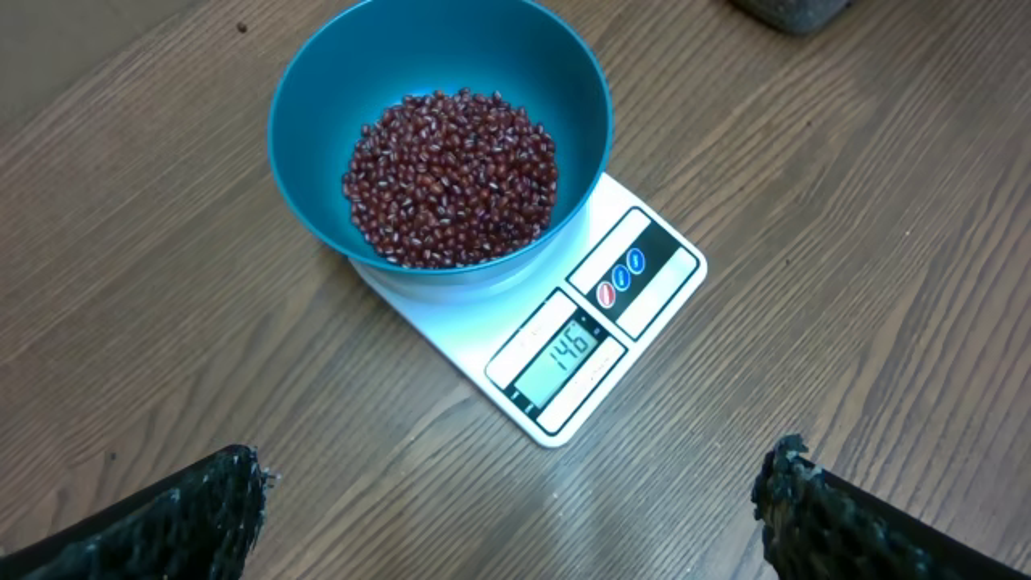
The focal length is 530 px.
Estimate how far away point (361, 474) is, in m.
0.30
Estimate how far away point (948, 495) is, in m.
0.29
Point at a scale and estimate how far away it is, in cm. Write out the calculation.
Location: (545, 323)
Opposite edges: (452, 360), (615, 182)
Size in the image = √((615 - 452)² + (360 - 182)²) = 241 px
Actual size ≈ 15.0 cm
Depth = focal length · actual size / size in the image = 530 · 15.0 / 241 = 33.0 cm
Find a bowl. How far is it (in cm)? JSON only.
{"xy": [403, 47], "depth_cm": 30.2}
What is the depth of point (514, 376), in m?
0.30
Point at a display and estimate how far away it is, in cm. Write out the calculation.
Location: (571, 347)
Opposite edges: (526, 397), (585, 329)
Size in the image = √((585 - 526)² + (397 - 329)²) = 90 px
Actual size ≈ 5.2 cm
Depth = focal length · actual size / size in the image = 530 · 5.2 / 90 = 30.6 cm
